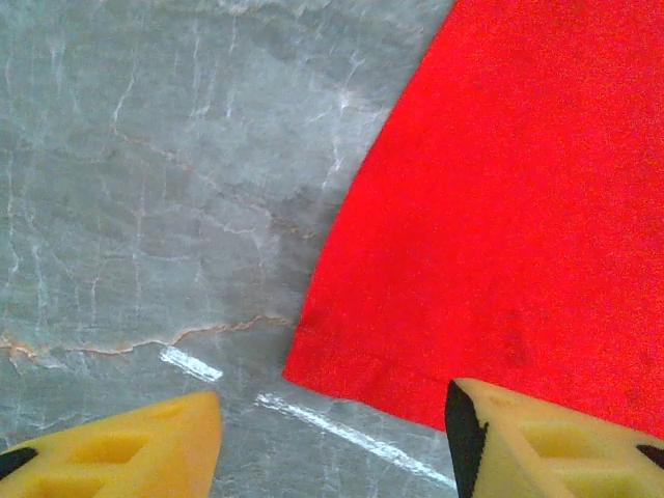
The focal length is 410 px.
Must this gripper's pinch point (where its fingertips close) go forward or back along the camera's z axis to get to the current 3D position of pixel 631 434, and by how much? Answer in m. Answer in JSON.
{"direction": "back", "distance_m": 0.029}

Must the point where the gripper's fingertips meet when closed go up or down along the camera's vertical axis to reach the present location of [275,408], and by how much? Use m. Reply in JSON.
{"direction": "down", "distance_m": 0.025}

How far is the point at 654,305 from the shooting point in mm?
152

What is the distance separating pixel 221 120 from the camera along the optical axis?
14.4 cm

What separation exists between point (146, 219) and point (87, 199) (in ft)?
0.07

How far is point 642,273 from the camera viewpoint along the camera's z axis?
152 millimetres

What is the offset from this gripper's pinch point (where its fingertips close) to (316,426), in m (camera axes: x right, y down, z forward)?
(-0.005, 0.032, 0.060)

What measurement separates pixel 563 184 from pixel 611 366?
7.2 centimetres

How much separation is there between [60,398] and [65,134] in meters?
0.10

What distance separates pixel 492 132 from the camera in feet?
0.48

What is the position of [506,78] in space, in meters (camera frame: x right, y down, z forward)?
(0.065, -0.062, 0.145)

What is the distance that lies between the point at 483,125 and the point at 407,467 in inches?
5.19

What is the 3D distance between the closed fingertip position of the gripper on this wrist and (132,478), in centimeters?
4.6

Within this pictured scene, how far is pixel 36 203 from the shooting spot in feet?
0.47

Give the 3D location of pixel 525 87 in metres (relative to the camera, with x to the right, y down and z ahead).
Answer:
(0.071, -0.058, 0.145)

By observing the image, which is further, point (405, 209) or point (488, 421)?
point (405, 209)

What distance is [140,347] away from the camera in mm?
149

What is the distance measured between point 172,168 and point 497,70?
0.12 metres

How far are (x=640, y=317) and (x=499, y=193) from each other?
73 mm

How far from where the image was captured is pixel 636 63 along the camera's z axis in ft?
0.48

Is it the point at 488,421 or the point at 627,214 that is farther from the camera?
the point at 627,214

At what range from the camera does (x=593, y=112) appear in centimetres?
14.7

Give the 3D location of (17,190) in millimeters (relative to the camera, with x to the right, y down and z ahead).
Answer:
(-110, -21, 143)

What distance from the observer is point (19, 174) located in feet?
0.47
